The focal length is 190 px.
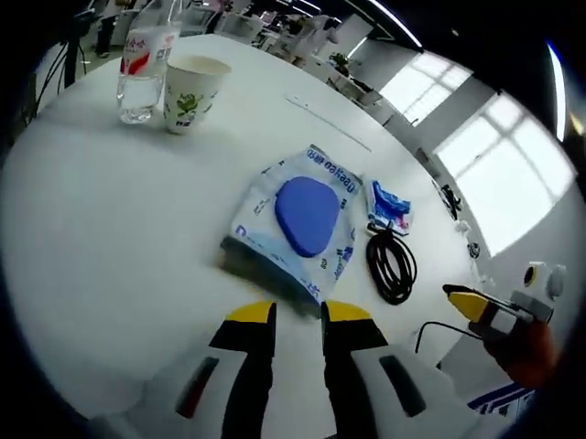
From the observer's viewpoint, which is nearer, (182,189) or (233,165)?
(182,189)

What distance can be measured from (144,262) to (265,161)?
0.587 feet

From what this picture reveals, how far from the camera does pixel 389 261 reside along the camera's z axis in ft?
0.90

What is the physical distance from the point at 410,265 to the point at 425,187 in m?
0.73

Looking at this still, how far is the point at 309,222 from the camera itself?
0.661ft

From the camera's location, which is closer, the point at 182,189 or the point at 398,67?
the point at 182,189

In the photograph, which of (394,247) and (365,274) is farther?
(394,247)

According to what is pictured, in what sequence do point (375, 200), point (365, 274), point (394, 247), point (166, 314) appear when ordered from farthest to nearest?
point (375, 200), point (394, 247), point (365, 274), point (166, 314)

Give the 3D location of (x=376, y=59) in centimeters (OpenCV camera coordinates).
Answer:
(214.7, -436.2, 367.8)

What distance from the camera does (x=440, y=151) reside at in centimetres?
224.1

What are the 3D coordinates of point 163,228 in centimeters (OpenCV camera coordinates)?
(-10.8, 0.8, 12.7)

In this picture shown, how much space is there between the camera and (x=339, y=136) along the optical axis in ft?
1.40

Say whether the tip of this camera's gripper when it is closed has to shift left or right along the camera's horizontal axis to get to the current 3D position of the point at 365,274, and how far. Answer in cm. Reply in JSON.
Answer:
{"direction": "right", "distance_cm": 8.7}

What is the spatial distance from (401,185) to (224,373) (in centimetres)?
60.5

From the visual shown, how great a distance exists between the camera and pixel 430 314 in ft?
0.90

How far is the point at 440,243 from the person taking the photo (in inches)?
20.24

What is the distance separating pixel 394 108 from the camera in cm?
319.1

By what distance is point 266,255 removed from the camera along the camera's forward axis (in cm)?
13.5

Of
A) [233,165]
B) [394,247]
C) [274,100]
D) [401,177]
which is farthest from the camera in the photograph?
[401,177]

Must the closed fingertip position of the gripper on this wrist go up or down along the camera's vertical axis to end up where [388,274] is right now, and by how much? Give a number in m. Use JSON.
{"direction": "down", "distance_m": 0.033}

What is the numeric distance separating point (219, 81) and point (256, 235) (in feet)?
0.50

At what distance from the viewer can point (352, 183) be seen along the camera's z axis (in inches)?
11.11

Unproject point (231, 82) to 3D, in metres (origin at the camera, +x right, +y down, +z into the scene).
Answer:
(-0.139, -0.277, 0.308)

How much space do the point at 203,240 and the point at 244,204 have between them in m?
0.05

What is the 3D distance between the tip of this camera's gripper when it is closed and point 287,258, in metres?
0.04

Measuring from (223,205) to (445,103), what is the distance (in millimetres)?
3751

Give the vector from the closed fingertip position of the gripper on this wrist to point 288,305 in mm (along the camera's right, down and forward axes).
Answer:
(-6, 25, 30)
